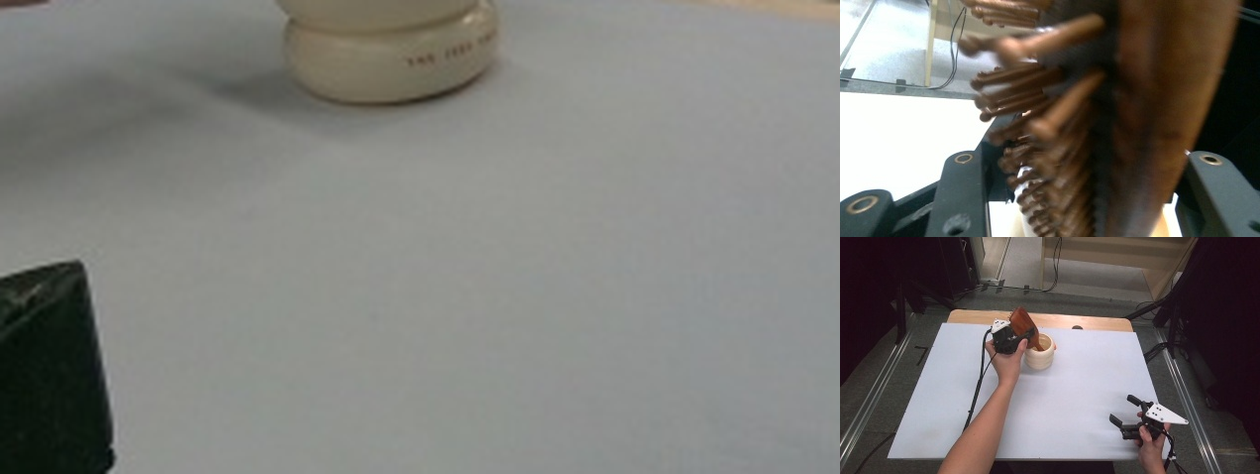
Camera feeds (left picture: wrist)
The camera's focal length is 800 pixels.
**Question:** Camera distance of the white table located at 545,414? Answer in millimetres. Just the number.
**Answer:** 190

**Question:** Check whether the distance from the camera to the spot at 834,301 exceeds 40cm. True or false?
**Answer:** False

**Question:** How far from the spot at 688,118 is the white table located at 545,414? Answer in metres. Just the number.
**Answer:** 0.180

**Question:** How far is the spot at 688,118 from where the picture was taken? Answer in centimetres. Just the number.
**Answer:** 32.4

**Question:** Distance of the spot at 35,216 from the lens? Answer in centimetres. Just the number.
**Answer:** 30.7

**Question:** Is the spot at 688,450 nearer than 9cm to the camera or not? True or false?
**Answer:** False

